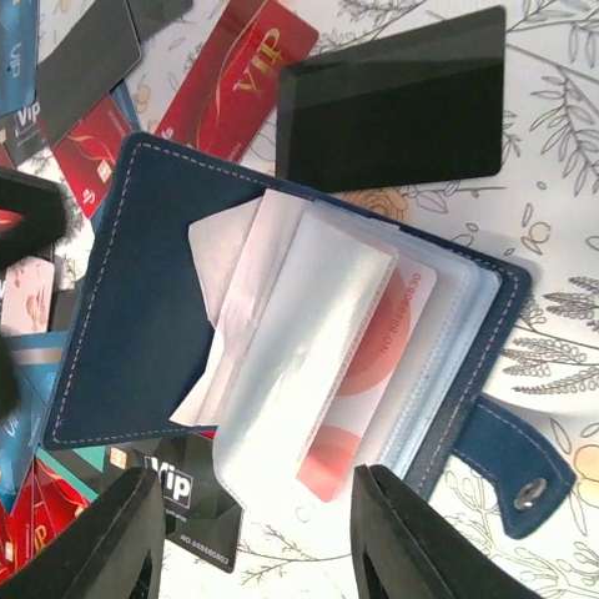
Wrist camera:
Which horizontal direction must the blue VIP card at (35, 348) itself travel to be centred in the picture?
Right
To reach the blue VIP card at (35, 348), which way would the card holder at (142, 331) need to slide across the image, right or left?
Left
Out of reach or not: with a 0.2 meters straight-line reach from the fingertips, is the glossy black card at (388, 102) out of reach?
Nope
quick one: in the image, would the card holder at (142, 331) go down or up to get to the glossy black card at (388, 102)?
Up
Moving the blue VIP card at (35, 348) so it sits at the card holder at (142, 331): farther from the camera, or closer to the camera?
Closer
